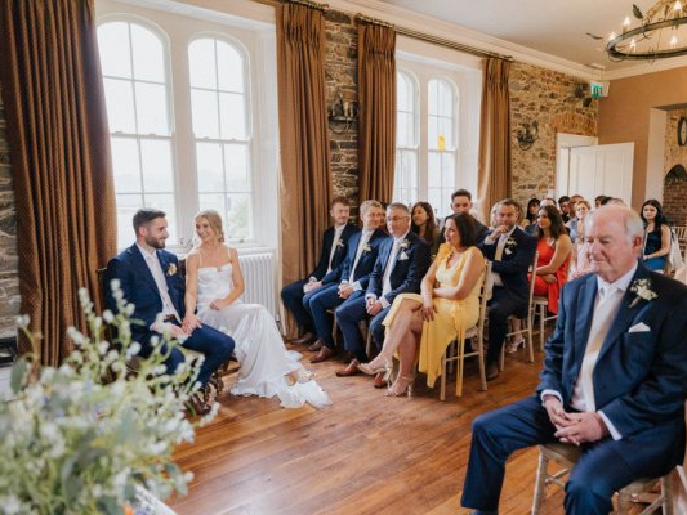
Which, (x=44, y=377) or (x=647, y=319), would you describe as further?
(x=647, y=319)

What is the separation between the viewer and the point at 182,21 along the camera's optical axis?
14.3ft

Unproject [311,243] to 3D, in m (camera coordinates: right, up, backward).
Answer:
(-0.31, 0.13, -4.86)

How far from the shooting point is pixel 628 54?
12.0ft

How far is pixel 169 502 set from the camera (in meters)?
2.31

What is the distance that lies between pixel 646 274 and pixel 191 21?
414 centimetres

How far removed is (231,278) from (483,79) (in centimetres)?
442

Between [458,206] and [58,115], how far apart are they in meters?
3.43

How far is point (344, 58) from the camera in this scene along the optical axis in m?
5.01

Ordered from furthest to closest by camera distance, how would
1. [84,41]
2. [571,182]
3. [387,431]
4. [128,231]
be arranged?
[571,182] → [128,231] → [84,41] → [387,431]

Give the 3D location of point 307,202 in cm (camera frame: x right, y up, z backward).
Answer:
(-34, 52, -478)

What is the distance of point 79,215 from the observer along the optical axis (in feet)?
11.7

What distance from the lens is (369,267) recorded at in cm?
427

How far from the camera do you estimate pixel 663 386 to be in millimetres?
1652

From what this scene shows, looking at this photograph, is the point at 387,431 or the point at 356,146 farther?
the point at 356,146

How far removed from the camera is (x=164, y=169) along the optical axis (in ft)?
14.5

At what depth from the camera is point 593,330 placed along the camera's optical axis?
1.84 meters

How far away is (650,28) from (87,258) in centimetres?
401

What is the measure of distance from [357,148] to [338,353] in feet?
7.02

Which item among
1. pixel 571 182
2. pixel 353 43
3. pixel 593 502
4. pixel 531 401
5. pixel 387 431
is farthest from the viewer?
pixel 571 182

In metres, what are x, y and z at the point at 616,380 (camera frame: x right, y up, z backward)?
(0.95, -0.43, -1.73)

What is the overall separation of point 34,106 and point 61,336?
1556 millimetres

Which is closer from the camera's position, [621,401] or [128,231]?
[621,401]
